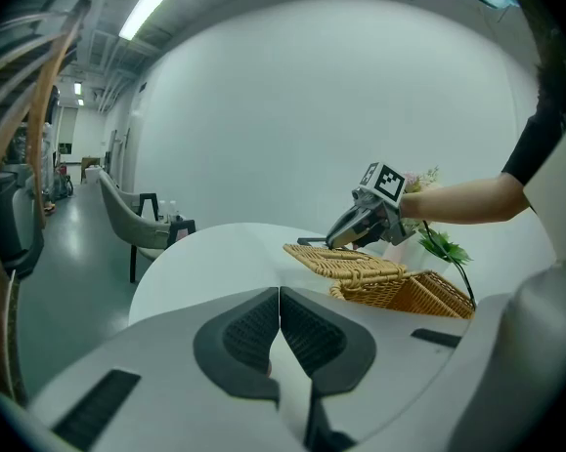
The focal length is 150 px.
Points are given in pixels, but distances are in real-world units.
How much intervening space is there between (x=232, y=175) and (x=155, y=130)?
3.838 ft

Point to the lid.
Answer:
[343, 258]

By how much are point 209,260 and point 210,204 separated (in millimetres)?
677

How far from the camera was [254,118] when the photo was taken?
0.610 m

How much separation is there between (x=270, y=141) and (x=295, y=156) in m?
0.148

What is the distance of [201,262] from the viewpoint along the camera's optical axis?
0.749 ft

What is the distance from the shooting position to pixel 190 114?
0.768 metres

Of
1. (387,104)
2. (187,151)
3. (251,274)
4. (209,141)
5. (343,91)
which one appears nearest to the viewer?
(251,274)

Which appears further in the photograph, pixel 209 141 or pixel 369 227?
pixel 209 141

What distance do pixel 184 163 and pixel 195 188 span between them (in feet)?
0.763

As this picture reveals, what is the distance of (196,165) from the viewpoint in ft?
2.658

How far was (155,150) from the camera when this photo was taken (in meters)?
1.003

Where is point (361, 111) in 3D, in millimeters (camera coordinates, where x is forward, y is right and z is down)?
(444, 308, -439)

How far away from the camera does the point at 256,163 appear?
0.654 metres

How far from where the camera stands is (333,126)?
0.497m

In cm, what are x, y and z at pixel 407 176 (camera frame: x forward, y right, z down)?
(33.8, 35.4, -13.7)

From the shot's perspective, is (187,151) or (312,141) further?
(187,151)

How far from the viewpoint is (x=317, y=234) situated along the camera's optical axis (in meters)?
0.512
